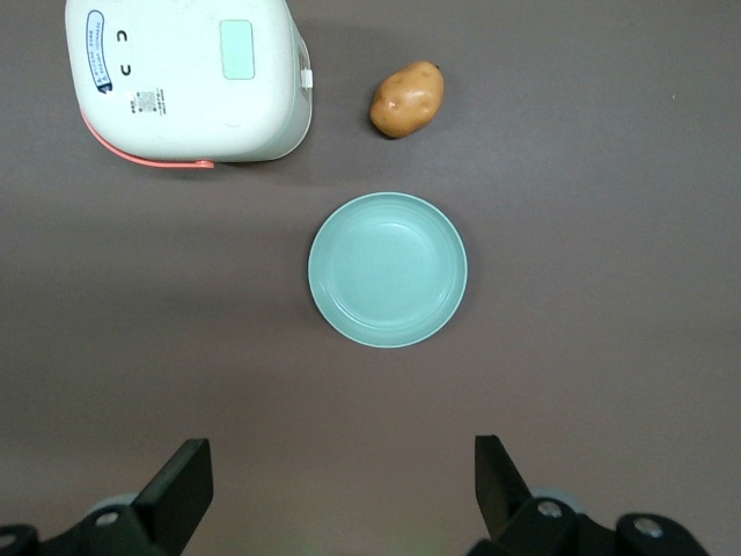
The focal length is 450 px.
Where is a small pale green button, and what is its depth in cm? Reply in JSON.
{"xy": [237, 46], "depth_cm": 35.6}
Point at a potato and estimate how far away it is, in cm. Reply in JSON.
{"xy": [408, 99], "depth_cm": 48.6}
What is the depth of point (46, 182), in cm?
56.2
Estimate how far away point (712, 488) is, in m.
0.631
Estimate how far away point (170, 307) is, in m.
0.589
